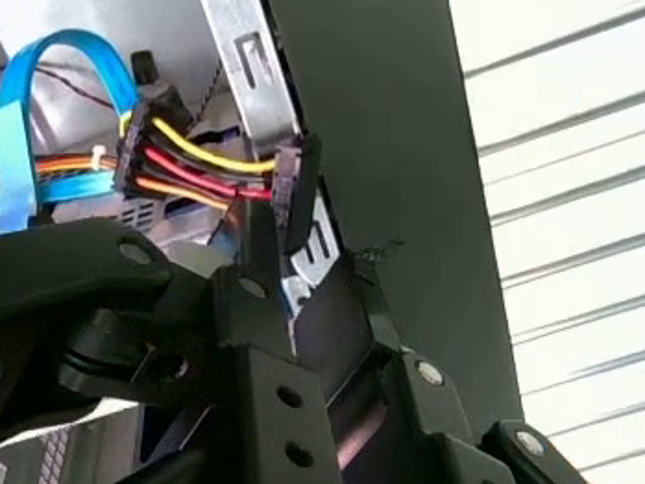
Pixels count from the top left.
The distance between the lens and the point at column 451, row 292 is 19.2 centimetres.
The depth of the point at column 523, row 259 is 40.5 centimetres.
From the viewpoint of this photo, the point at column 324, row 89 is 16.3 centimetres away.
The nearer to the camera, of the point at column 450, row 202 and the point at column 531, row 457, is the point at column 531, row 457.
The point at column 584, row 183 lies at roughly 38.7 centimetres from the camera.
